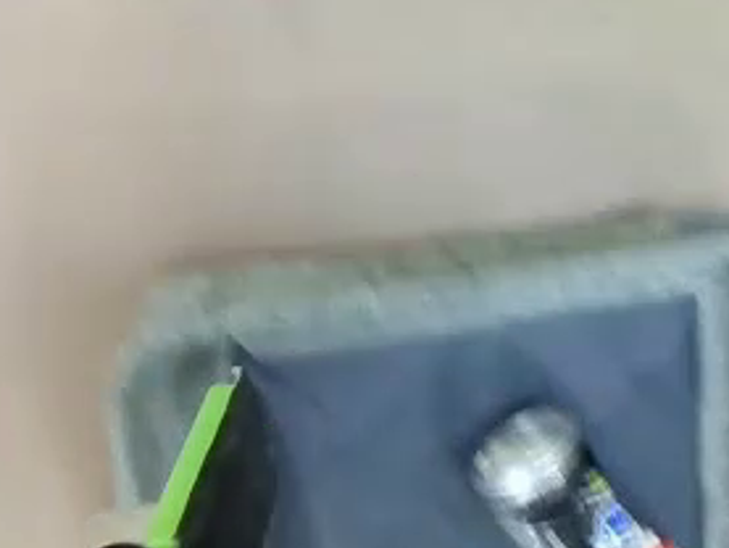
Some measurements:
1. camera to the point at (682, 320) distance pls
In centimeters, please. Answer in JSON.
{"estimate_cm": 41.6}
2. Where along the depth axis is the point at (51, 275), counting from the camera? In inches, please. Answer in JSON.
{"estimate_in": 15.4}
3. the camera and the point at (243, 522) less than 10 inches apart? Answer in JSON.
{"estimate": true}
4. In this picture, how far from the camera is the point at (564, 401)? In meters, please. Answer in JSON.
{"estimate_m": 0.416}
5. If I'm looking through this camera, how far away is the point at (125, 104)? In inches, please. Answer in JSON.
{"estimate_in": 15.2}
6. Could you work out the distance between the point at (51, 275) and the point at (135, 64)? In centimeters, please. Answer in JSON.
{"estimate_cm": 9.5}
